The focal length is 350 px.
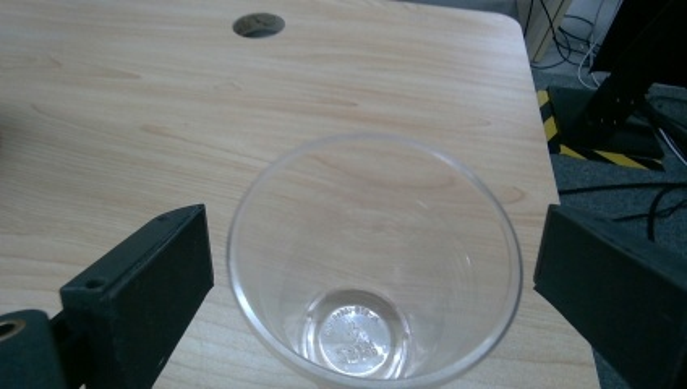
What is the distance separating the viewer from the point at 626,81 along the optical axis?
1.02 meters

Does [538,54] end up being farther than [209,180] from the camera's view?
Yes

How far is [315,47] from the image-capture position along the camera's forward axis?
31.3cm

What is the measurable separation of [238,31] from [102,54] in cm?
11.8

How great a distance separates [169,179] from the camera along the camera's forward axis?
21.8cm

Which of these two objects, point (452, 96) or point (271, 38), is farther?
point (271, 38)

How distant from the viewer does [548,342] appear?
0.539ft

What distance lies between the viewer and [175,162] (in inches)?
8.92

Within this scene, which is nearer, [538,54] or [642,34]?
[642,34]

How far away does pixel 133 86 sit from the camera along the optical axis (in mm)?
275

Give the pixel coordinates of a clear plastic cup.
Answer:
(375, 263)

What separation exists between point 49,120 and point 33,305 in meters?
0.15

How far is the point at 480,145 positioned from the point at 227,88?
195 mm

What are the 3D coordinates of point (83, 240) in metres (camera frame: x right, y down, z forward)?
(-0.142, 0.025, 0.191)

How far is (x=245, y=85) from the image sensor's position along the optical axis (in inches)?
10.95

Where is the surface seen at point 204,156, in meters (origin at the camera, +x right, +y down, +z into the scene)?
(-0.090, -0.025, 0.230)

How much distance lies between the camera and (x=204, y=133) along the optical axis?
24.4 cm

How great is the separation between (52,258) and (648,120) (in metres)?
1.56
